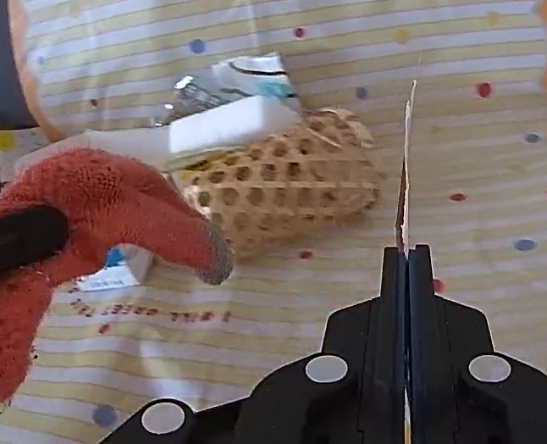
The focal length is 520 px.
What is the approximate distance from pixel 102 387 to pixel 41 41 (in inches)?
14.89

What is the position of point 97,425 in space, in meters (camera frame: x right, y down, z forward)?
(-0.111, 0.124, 0.289)

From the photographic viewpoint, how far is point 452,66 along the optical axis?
1.509 ft

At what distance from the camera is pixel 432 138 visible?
1.610 ft

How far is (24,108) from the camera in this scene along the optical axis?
554 millimetres

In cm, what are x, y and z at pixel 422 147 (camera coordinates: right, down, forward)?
(14.6, -7.3, 49.3)

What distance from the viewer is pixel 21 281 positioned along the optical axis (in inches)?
6.45

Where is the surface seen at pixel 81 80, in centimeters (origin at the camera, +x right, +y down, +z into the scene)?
(-20.9, -13.8, 51.6)

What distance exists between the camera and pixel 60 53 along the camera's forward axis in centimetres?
50.6

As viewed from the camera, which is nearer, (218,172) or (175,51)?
(218,172)

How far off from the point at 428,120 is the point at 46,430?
1.403 feet

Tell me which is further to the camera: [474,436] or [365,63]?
[365,63]

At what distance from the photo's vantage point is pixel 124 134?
506 mm

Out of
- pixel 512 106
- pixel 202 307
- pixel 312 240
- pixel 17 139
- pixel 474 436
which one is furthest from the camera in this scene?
pixel 17 139

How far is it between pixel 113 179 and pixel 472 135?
39.2 centimetres

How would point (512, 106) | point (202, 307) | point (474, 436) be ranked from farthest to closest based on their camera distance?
1. point (512, 106)
2. point (202, 307)
3. point (474, 436)

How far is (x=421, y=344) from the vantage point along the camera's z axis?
90 millimetres

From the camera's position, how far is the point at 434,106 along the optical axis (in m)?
0.481

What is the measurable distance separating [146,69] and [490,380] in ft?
1.561

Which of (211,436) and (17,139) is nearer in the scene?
(211,436)

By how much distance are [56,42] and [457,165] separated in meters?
0.431

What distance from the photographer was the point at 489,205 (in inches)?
15.61

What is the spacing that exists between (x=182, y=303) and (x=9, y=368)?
0.213 metres
